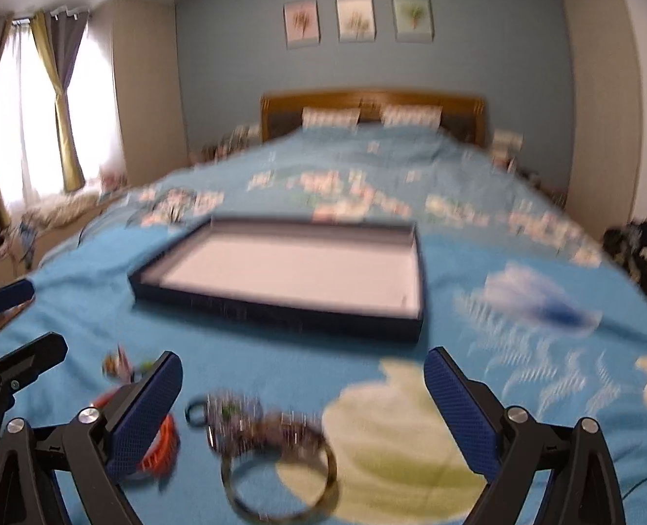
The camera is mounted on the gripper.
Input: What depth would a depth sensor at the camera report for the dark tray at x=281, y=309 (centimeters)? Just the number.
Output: 23.4
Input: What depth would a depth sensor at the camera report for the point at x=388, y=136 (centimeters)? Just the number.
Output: 177.8
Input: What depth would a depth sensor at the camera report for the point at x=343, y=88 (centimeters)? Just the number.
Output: 207.9
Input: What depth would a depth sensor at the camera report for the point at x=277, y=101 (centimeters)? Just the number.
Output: 219.1
